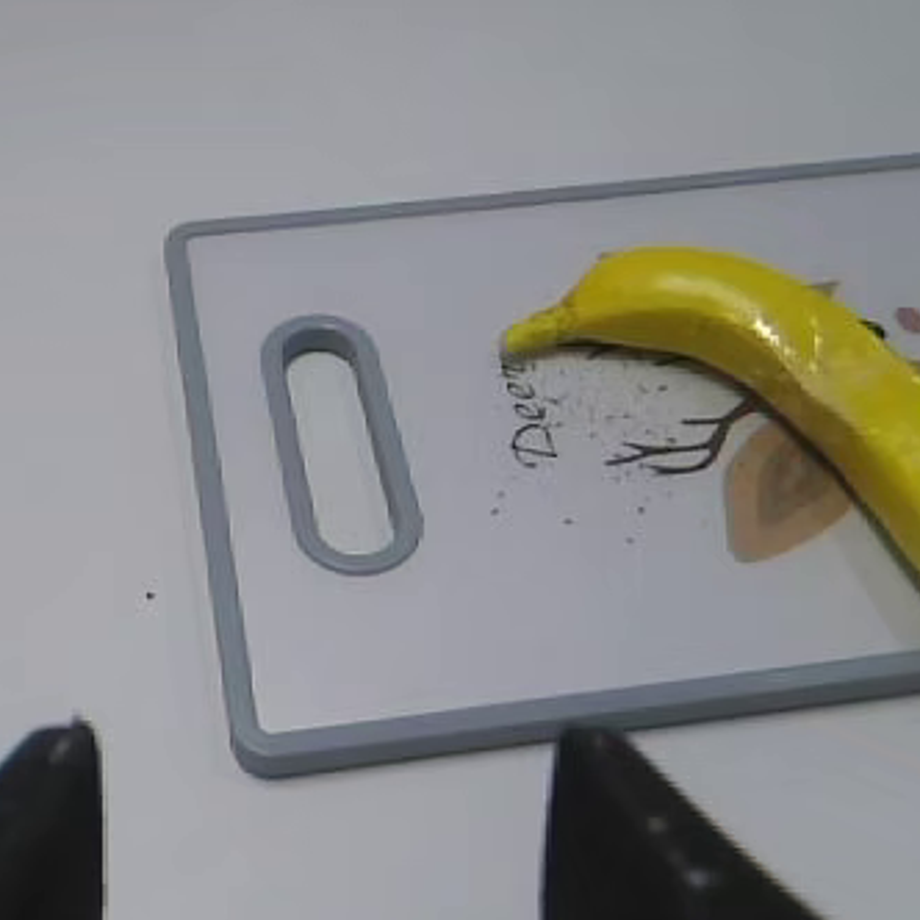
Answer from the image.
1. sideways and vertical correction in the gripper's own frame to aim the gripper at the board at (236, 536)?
Move the gripper 0.023 m to the left and 0.094 m down.
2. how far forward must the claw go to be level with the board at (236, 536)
Approx. 0.285 m.
